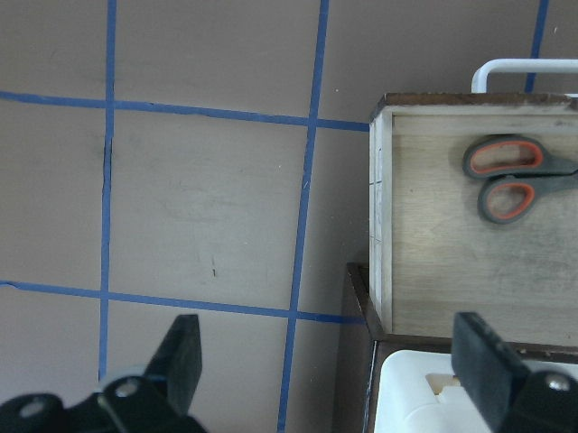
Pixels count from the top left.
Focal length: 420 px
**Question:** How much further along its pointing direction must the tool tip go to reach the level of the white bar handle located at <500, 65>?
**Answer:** 217 mm forward.

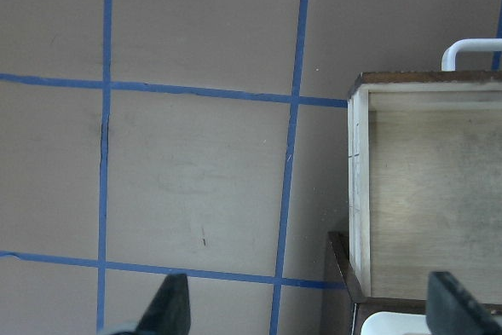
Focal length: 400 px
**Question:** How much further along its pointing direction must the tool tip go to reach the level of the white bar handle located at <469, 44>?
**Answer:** 221 mm forward.

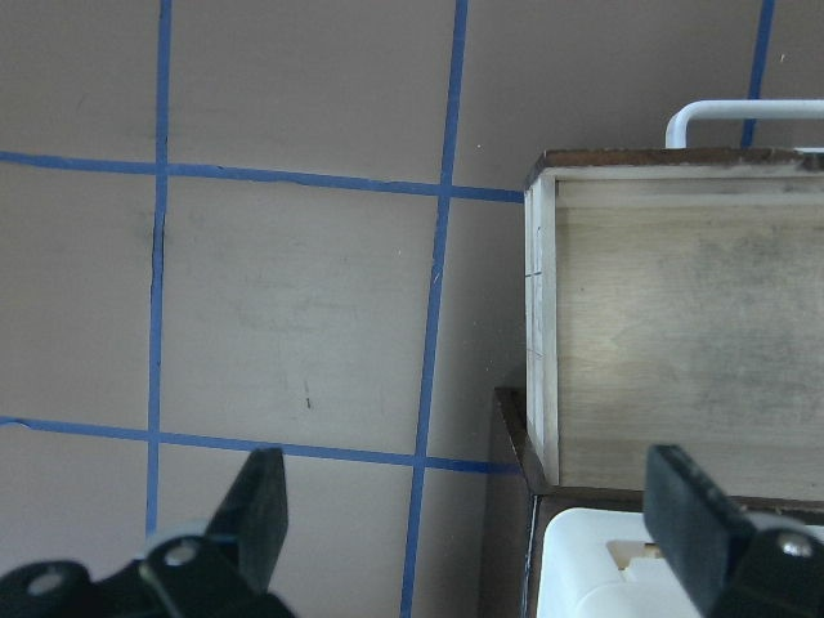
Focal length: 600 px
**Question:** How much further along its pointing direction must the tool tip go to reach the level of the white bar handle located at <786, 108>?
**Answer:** 226 mm forward.

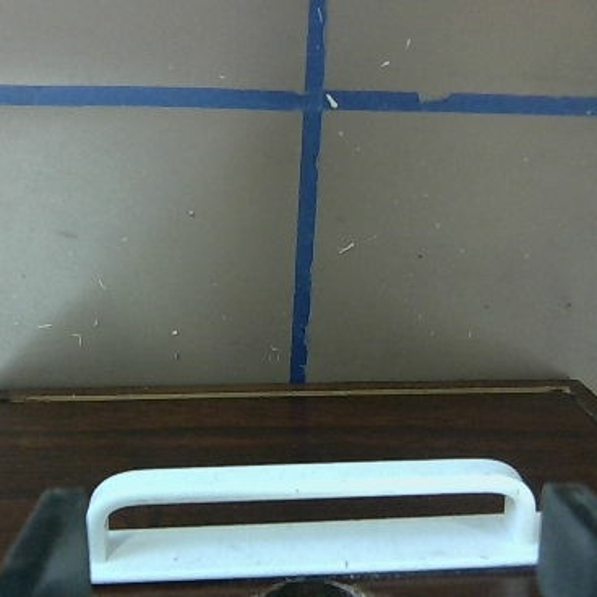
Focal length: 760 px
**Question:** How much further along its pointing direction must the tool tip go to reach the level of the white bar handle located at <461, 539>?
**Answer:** 116 mm forward.

